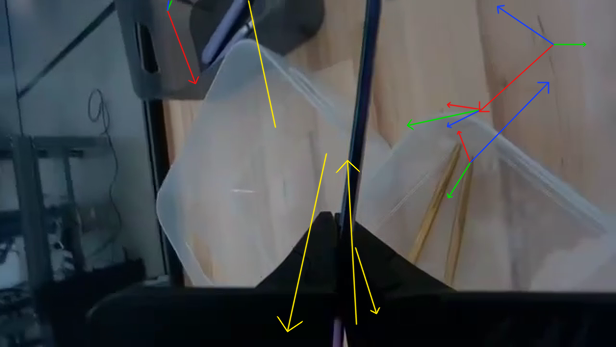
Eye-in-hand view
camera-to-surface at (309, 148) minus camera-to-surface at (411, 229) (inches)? Approximately 2.0 in
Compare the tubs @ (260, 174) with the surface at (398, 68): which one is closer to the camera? The surface at (398, 68)
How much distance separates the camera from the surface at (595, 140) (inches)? Approximately 6.8 in
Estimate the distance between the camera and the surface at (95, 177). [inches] Approximately 96.7 in
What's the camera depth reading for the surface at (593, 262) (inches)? Approximately 7.0 in
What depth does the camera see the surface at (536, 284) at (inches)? Approximately 7.6 in
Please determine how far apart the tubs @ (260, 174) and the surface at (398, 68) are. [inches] Approximately 6.6 in
